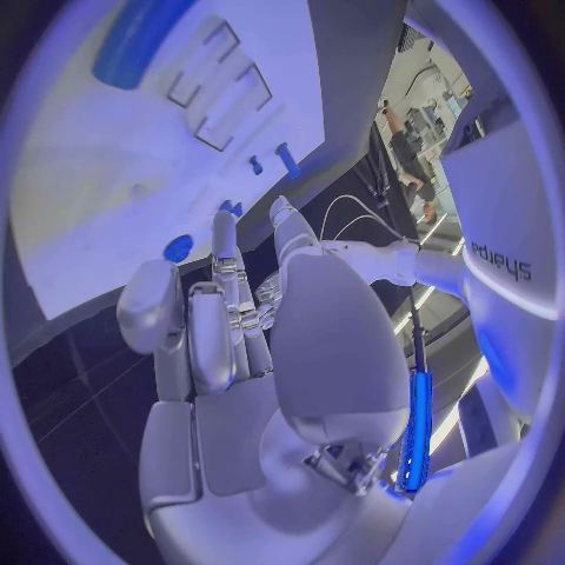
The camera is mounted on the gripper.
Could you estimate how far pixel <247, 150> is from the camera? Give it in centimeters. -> 18 cm
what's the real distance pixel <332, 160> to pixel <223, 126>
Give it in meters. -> 0.40 m
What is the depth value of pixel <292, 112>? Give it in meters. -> 0.16 m
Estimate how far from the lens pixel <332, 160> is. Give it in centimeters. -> 40 cm
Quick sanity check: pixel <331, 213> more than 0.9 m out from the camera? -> Nope
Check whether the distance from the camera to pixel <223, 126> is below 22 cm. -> Yep
